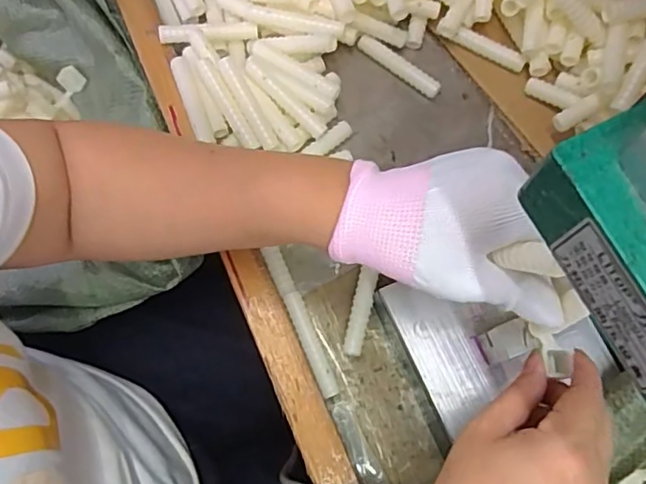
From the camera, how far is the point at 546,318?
0.29 m

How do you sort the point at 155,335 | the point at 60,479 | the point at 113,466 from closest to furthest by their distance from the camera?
the point at 60,479
the point at 113,466
the point at 155,335

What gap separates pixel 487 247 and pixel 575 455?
10.5cm

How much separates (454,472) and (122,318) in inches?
12.43

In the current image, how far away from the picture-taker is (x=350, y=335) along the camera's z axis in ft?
1.38

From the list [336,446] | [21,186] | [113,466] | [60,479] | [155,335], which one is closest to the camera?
[60,479]

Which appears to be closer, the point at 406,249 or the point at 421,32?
the point at 406,249

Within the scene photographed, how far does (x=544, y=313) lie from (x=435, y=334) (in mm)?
105

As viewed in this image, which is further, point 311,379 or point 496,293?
point 311,379

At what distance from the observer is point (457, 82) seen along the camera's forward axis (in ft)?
1.64

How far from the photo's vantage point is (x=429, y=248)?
0.28 metres

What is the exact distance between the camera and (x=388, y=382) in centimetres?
42.6

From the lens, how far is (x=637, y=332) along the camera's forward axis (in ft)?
0.52

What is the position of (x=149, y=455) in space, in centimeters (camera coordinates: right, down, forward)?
(-12.2, 15.1, 41.3)

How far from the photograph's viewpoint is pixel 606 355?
1.261ft

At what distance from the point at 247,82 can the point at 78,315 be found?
230 millimetres

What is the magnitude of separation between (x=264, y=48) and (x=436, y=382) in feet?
0.97

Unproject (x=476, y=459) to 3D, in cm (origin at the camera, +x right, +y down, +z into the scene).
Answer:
(7.7, 10.9, 29.3)

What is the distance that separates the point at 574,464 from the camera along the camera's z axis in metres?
0.27

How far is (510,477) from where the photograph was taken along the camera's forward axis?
0.28m

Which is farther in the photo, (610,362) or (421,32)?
(421,32)

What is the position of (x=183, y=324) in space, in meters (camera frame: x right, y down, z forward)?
(-0.121, 0.071, 0.504)
